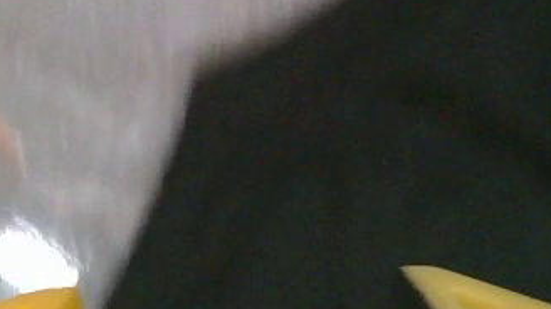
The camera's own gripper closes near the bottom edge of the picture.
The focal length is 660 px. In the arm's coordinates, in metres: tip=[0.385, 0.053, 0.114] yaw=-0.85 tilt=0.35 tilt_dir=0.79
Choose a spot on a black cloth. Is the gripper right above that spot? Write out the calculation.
Black cloth: at (530, 111)
Going straight down, the gripper lands at: (250, 141)
Offset right in the picture: about 0.080 m
Offset up in the picture: about 0.008 m
Picture right, in the arm's axes = (cos(yaw), sin(yaw)) = (cos(-0.85), sin(-0.85)) = (0.660, -0.751)
Picture up, in the arm's axes = (-sin(yaw), cos(yaw)) = (0.751, 0.660)
Move = offset right * picture right + offset up * picture up = 0.080 * (0.660, -0.751) + 0.008 * (0.751, 0.660) = (0.059, -0.055) m
New position = tip + move = (0.385, 0.053) + (0.059, -0.055) = (0.444, -0.002) m
Length of the move = sqrt(0.059^2 + (-0.055)^2) = 0.081 m
Lined up (within 0.02 m)? 0.081 >= 0.02, so no
